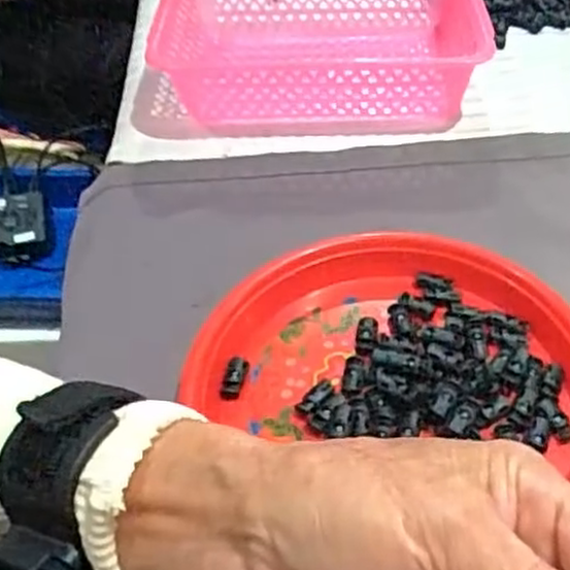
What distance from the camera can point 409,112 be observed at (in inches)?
26.76

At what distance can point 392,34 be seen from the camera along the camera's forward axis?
78.9 cm

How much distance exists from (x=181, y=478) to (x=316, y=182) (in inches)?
17.14

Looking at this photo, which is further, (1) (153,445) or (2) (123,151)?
(2) (123,151)

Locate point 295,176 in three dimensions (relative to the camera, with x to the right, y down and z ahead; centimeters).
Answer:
(1.0, -9.5, 63.4)

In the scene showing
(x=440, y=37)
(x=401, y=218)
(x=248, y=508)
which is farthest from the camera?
(x=440, y=37)

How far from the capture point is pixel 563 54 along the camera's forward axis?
2.470 ft

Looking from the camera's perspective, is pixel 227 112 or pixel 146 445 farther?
pixel 227 112

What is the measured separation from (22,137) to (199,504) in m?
1.002

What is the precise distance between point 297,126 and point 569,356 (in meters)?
0.342

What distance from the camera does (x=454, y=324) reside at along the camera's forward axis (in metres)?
0.493

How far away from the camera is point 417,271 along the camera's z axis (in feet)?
1.731

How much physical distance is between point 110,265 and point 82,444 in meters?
0.384

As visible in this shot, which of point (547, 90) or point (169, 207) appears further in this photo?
point (547, 90)

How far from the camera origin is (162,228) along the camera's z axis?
610 mm

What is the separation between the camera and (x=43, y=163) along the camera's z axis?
3.600 feet

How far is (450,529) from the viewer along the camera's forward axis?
0.167 metres

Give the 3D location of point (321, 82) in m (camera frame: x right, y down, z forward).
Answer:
(0.032, -0.179, 0.636)

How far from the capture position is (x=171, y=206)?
0.616 m

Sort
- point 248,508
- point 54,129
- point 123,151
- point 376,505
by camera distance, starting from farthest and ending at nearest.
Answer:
point 54,129, point 123,151, point 248,508, point 376,505

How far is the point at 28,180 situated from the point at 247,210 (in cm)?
57.5

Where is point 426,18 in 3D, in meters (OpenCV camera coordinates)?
(0.155, -0.294, 0.776)

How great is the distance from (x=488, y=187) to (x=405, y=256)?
0.124 m
